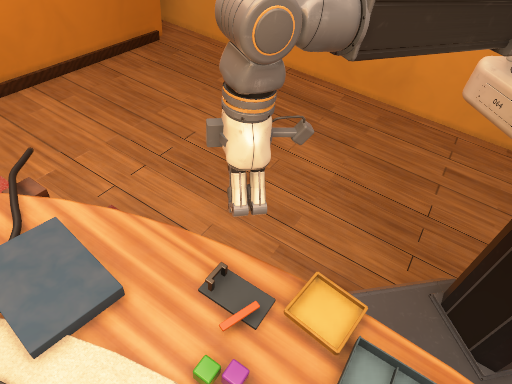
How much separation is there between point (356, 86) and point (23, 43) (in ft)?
8.037

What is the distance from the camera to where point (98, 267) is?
2.105 feet

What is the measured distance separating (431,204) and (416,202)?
0.088m

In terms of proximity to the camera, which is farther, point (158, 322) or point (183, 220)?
point (183, 220)

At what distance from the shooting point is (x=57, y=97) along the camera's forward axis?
94.53 inches

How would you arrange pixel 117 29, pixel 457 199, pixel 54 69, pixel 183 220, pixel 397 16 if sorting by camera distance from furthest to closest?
pixel 117 29
pixel 54 69
pixel 457 199
pixel 183 220
pixel 397 16

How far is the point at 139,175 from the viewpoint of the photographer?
1.938m

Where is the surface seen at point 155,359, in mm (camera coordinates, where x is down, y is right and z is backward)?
(269, -161, -565)

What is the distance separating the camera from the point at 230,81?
351 millimetres

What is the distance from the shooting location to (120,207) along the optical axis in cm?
175.8

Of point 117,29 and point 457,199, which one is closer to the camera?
point 457,199

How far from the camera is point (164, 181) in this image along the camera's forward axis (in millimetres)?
1925

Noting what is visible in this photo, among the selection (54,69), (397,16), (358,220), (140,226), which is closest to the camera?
(397,16)

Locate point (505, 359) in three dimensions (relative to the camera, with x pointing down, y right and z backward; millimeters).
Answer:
(490, 729, -1030)

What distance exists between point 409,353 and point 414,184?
1709 millimetres

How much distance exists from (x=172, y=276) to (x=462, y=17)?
603 millimetres

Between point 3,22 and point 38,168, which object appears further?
point 3,22

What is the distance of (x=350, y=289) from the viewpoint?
1561mm

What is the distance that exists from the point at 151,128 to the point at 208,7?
1.661m

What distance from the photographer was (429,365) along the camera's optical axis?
1.991ft

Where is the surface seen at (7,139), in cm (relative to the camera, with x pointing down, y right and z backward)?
(-30.3, -143.5, -203.4)

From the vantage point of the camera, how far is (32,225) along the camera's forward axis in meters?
0.726

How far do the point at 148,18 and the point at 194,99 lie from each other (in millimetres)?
1144
